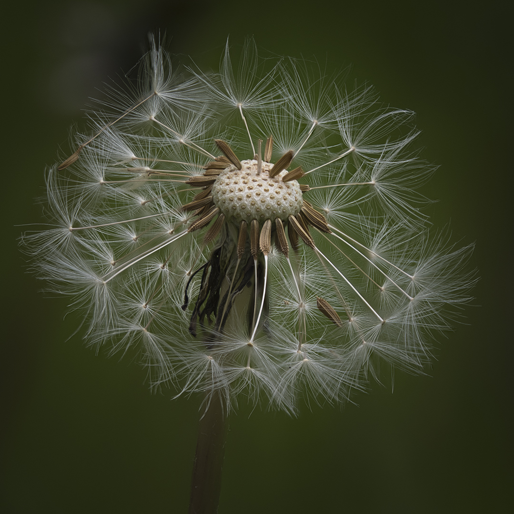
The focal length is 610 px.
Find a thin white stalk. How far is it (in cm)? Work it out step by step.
Position in the image: (120, 223)
Edge pixels: (69, 230), (170, 212)
Size in the image = sqrt((170 - 69)**2 + (230 - 212)**2) = 103 px
Real size ~ 1.1 cm
Depth = focal length * real size / size in the image = 610 * 1.1 / 103 = 6.5 cm
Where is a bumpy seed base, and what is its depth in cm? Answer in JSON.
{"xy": [256, 193], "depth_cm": 5.2}
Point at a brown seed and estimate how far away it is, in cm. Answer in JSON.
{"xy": [281, 237], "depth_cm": 5.3}
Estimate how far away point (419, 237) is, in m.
0.07
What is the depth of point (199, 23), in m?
0.07
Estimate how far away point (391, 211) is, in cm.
6.5
